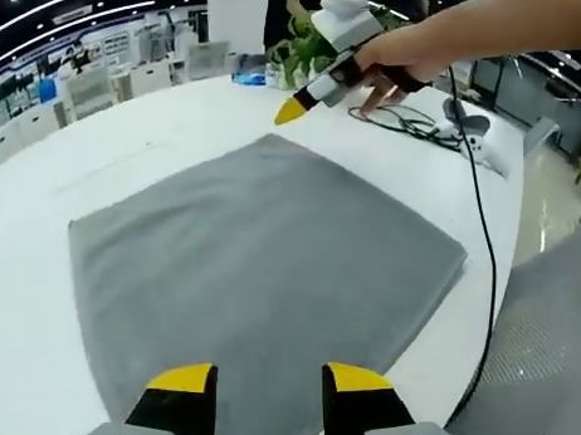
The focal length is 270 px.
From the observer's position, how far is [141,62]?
230.8cm

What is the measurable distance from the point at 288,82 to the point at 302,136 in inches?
14.01

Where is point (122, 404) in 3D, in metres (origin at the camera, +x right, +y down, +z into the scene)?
(-0.125, 0.134, 0.131)

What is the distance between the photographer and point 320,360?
0.581 ft

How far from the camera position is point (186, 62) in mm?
2274

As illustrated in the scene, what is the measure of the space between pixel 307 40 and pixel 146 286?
2.289 feet

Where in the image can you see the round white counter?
[0,342]

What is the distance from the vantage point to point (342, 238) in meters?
0.280

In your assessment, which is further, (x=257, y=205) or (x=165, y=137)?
(x=165, y=137)

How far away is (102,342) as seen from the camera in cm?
16.8

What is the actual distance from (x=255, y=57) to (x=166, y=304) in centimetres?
90.4

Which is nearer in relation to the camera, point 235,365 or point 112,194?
point 235,365

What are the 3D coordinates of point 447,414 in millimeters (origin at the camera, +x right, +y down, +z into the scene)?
(123, 145, 135)

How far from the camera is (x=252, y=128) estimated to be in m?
0.520

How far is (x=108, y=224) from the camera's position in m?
0.284

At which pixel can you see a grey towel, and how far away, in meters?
(252, 267), 0.244 meters

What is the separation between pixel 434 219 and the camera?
1.041 ft

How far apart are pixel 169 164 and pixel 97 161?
0.644 feet

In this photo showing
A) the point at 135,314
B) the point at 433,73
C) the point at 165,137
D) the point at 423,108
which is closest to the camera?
the point at 135,314

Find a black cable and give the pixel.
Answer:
[492,263]
